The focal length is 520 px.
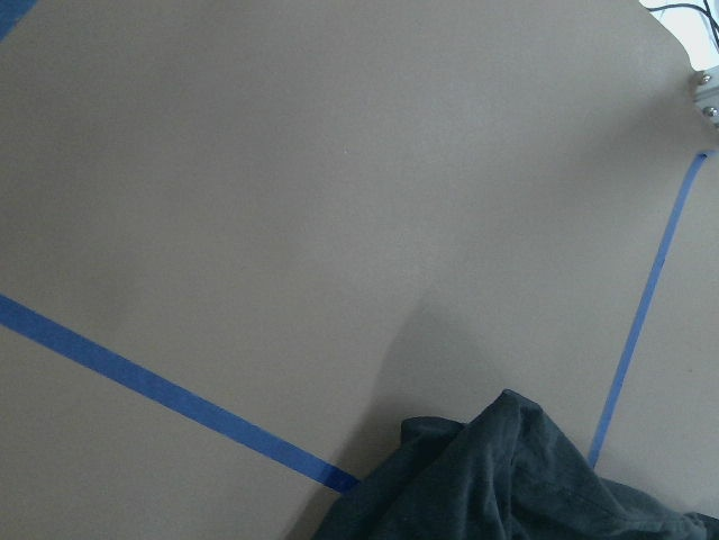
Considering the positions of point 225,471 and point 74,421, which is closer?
point 74,421

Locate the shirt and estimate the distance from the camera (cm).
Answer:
[506,484], 26.9 cm

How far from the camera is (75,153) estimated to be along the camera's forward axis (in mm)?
217

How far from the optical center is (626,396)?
0.360m

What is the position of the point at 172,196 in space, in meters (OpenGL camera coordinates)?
(-0.084, 0.034, -0.233)

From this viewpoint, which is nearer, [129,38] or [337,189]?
[129,38]

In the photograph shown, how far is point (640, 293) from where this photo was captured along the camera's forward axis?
378mm

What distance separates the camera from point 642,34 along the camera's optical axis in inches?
15.67

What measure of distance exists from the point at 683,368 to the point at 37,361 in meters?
0.418

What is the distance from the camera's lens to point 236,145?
248 mm

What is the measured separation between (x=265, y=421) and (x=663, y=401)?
29.7 cm

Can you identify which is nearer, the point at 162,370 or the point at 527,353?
the point at 162,370

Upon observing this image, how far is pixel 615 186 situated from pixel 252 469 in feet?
1.008

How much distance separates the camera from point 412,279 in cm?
28.5

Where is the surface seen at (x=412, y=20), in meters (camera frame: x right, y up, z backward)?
(0.030, 0.144, -0.299)

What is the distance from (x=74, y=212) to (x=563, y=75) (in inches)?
12.24

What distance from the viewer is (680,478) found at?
38.0 cm

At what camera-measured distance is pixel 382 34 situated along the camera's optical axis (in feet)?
0.949
